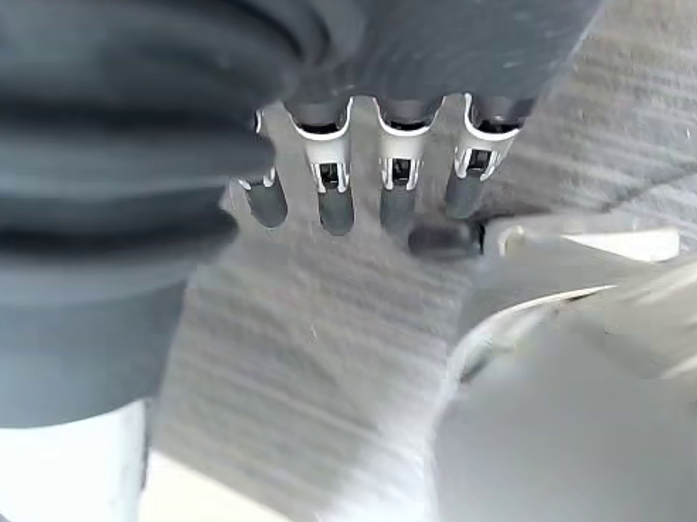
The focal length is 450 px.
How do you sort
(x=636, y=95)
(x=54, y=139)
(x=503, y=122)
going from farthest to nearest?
(x=636, y=95) → (x=503, y=122) → (x=54, y=139)

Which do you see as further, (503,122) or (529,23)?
(503,122)

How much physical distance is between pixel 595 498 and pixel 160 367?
13.2cm

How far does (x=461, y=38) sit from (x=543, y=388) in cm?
14.4

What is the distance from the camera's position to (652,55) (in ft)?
1.735

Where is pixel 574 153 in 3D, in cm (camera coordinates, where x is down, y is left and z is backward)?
(-13.4, -28.3, -57.3)

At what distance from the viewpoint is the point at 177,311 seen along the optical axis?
0.220 ft

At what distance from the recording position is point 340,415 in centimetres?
76.5

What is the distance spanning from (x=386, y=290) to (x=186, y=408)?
0.474 m

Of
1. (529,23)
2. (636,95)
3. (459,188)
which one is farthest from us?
(636,95)

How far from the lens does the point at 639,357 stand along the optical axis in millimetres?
152

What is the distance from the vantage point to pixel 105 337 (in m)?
0.053

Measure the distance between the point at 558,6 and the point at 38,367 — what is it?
8.4 centimetres

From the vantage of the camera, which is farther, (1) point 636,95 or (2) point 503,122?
(1) point 636,95

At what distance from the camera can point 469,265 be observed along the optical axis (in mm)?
643

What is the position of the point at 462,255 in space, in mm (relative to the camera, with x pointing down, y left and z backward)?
(-6, -161, -636)

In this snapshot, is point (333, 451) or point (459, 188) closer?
point (459, 188)

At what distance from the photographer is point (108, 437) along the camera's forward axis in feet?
0.217

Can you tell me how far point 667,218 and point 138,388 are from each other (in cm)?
65.8

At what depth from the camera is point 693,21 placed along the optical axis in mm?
511

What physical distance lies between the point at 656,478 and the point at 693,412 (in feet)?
0.073

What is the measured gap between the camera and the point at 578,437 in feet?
0.485

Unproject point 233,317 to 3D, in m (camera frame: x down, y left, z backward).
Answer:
(0.101, 0.202, -0.781)
